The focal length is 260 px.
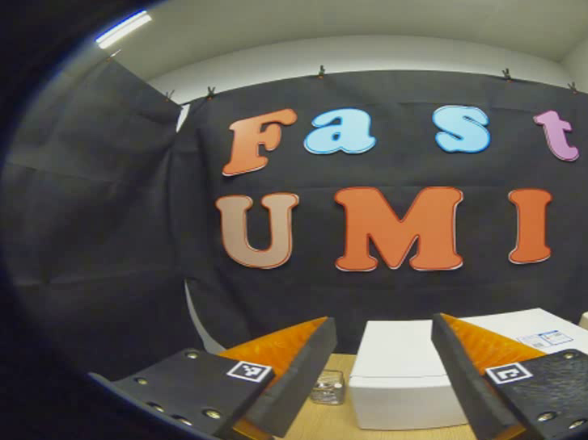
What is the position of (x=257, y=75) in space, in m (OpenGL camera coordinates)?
(-0.246, 0.810, -1.126)

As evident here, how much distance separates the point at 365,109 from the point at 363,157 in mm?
185

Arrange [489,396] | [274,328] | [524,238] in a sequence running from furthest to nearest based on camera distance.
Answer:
[274,328], [524,238], [489,396]

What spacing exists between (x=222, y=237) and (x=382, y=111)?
0.714 meters

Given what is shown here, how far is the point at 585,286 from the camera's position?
0.397m

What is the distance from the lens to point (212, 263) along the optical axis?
0.945 metres

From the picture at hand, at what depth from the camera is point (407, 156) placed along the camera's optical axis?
670 mm

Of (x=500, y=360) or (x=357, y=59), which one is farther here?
(x=357, y=59)

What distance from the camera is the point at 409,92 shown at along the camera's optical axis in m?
0.668

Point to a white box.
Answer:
(399, 378)

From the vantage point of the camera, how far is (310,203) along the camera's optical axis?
30.26 inches

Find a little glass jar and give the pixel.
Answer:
(327, 387)

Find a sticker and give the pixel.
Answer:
(556,337)

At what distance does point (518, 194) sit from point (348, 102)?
2.036ft

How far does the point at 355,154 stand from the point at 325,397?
73.4 centimetres

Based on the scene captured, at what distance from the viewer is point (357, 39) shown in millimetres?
953

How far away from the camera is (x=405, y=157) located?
2.206ft

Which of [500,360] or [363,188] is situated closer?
[500,360]

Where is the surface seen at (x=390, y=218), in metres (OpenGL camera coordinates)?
(0.264, 0.005, -0.678)

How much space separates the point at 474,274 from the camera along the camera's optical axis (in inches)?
22.48
